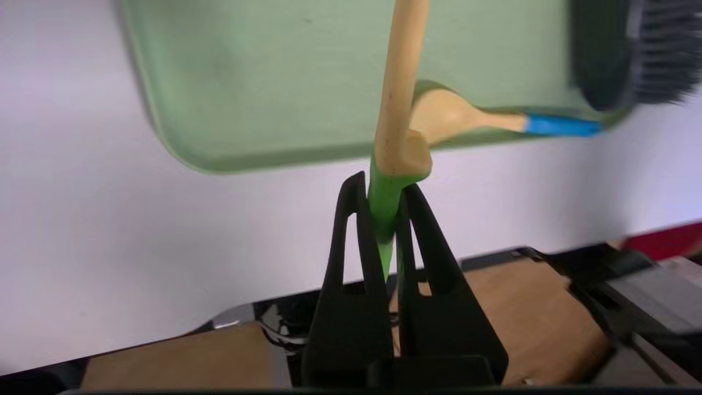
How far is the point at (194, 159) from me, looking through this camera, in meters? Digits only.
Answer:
0.223
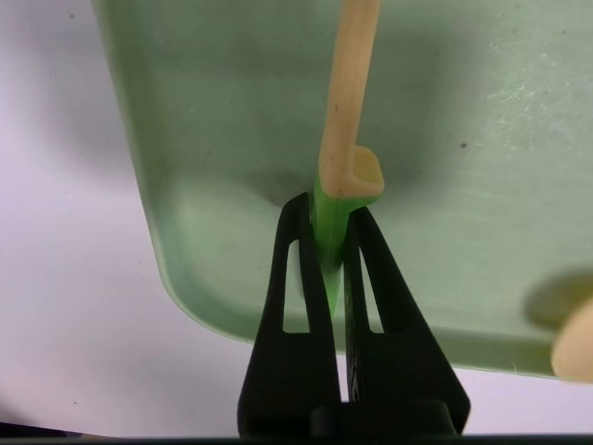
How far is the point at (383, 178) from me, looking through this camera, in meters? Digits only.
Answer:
0.110
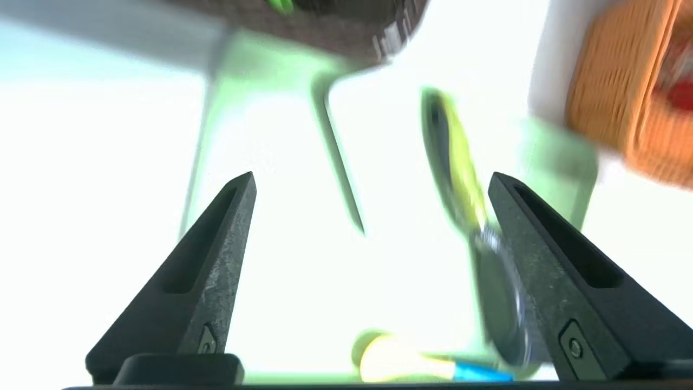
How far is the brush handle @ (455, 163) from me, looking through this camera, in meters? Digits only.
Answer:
0.283
